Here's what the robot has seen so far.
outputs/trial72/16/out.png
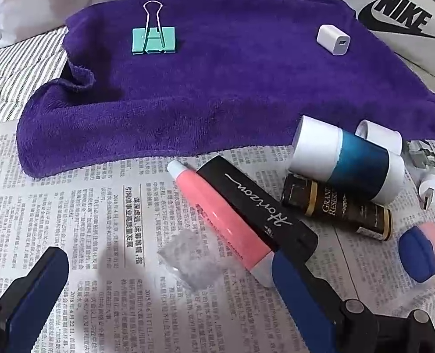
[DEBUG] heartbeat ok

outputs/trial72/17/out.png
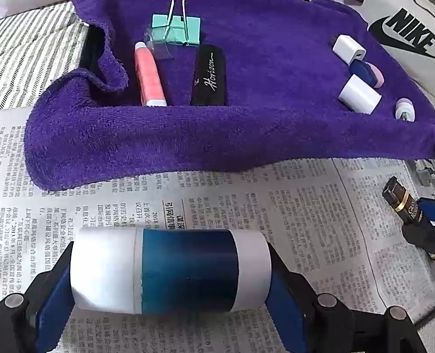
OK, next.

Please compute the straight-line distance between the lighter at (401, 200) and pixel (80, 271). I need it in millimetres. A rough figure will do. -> 208 mm
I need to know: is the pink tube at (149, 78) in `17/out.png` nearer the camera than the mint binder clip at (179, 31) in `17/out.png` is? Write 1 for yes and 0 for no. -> 1
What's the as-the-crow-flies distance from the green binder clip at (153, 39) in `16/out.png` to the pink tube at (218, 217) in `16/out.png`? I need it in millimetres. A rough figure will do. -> 188 mm
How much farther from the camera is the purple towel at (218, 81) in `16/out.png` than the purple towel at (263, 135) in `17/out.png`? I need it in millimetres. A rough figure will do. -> 70 mm
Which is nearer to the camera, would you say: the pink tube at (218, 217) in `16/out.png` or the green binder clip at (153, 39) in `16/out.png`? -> The pink tube
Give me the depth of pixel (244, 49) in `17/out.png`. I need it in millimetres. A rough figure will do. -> 229 mm
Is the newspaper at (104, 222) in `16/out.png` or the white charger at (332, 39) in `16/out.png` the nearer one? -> The newspaper
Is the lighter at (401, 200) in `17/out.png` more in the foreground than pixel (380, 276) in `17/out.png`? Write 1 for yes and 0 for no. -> 0
